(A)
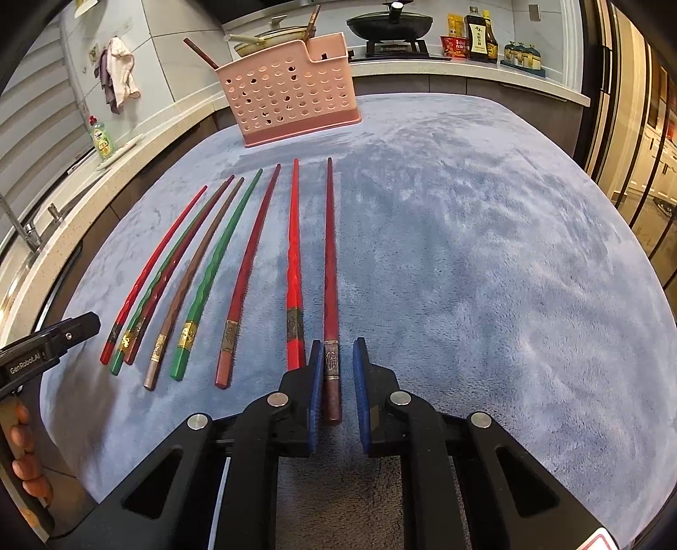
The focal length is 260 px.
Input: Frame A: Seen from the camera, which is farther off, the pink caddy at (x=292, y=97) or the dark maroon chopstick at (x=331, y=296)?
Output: the pink caddy
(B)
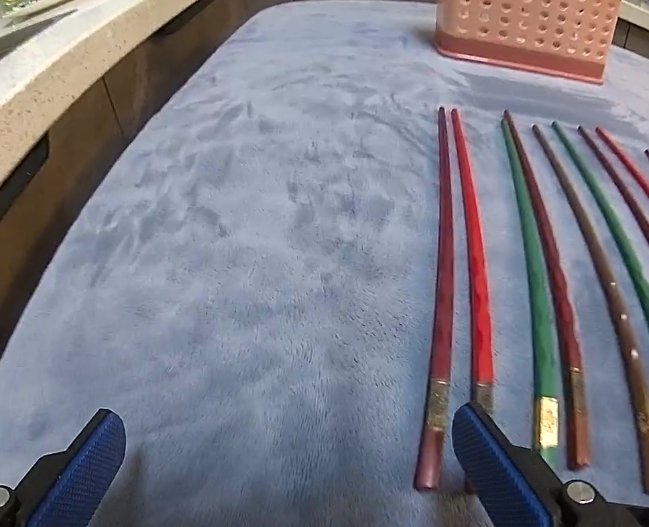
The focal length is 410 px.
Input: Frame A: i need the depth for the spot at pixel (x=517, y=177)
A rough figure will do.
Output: 7 inches
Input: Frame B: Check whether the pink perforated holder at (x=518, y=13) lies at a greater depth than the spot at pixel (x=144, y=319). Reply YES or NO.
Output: YES
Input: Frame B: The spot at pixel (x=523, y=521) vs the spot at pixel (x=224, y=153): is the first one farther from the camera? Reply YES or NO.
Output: NO
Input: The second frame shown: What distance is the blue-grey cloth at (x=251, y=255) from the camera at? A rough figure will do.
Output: 7 inches
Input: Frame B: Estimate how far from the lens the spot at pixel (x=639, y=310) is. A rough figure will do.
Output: 6 inches
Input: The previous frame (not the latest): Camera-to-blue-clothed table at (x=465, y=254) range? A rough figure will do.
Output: 6 inches
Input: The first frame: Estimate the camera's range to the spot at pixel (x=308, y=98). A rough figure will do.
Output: 12 inches
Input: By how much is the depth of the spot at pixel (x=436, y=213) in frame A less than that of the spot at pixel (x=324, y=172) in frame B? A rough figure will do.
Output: 2 inches
